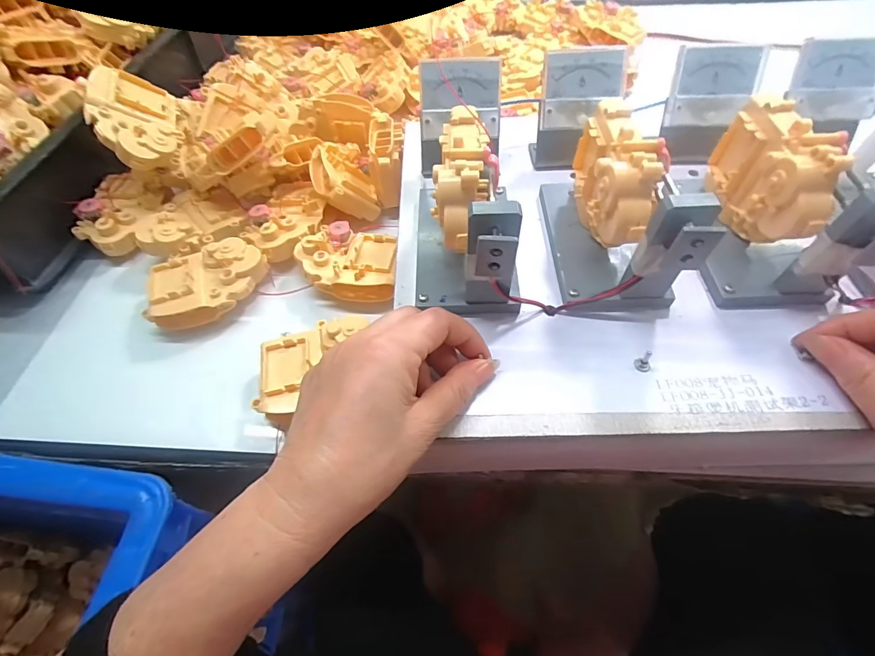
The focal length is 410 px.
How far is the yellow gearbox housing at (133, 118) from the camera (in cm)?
37.9
